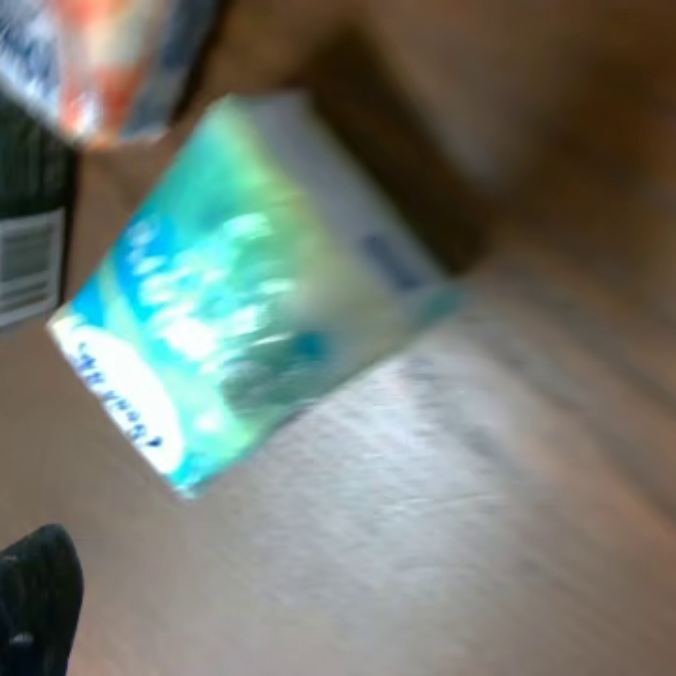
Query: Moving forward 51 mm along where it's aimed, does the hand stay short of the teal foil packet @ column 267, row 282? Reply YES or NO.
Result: NO
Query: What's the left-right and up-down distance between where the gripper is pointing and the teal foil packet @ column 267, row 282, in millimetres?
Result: left 16 mm, up 38 mm
